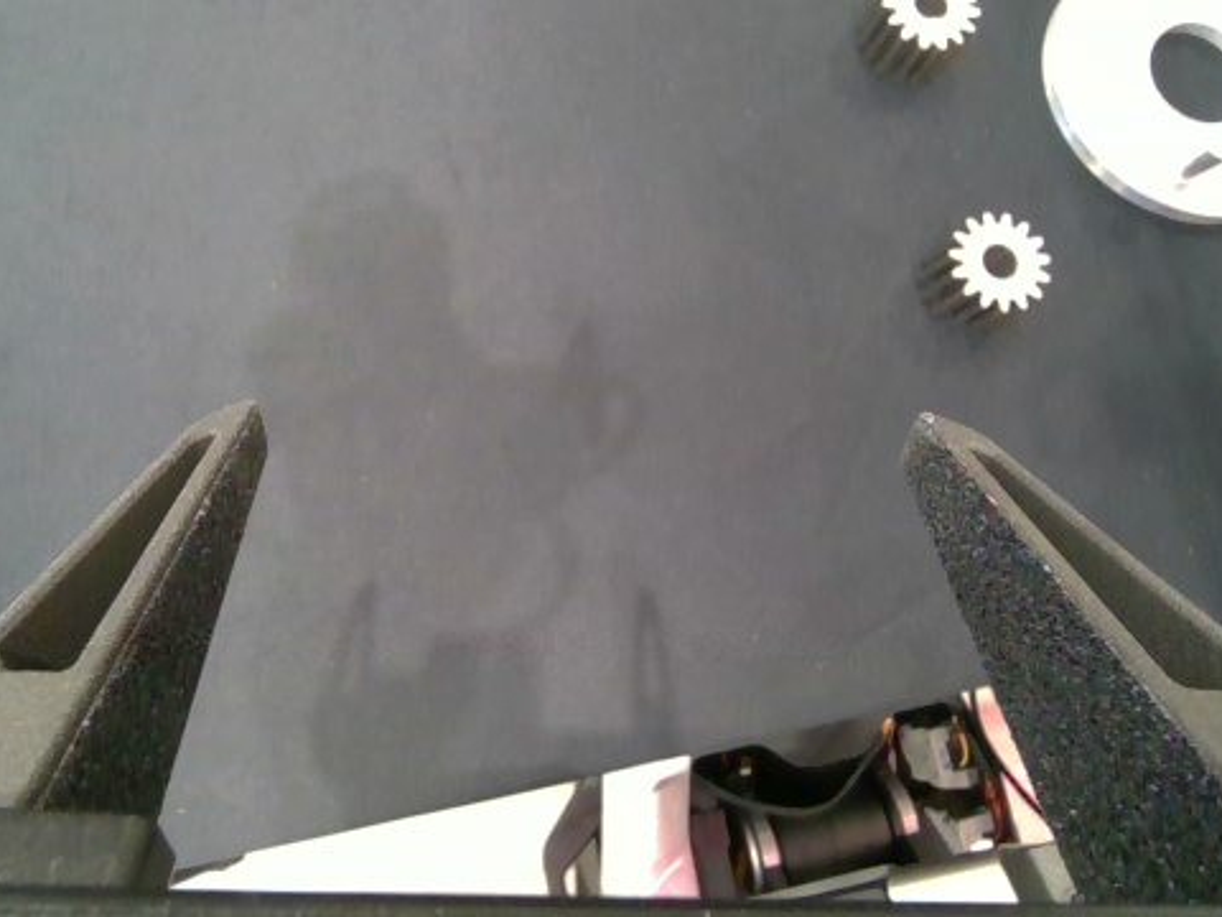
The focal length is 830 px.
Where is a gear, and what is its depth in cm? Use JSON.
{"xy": [983, 281], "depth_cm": 32.6}
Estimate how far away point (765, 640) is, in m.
0.323
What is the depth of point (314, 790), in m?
0.302
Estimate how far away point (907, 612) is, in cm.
32.8
